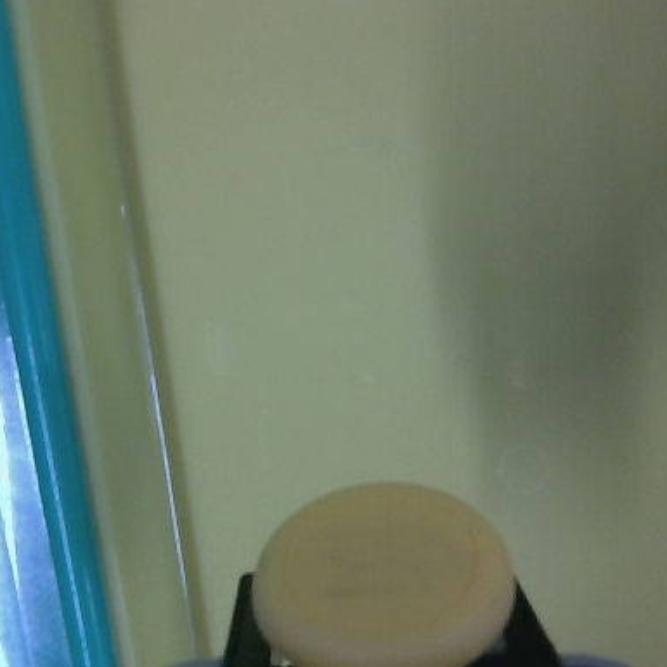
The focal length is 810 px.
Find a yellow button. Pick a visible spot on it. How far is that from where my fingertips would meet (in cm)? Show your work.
Where the fingertips would meet: at (376, 621), depth: about 16.0 cm
Yellow button: at (385, 582), depth: about 12.1 cm
Ahead = object depth - fingertip depth = 12.1 - 16.0 = -3.9 cm
Right of the fingertips: about -0.2 cm
Down from the fingertips: about -2.0 cm
Total distance = sqrt(ahead^2 + right^2 + down^2) = sqrt((-3.9)^2 + (-0.2)^2 + (-2.0)^2) = 4.4 cm
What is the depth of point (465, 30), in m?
0.226
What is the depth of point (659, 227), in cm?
23.7
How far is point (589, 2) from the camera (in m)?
0.226
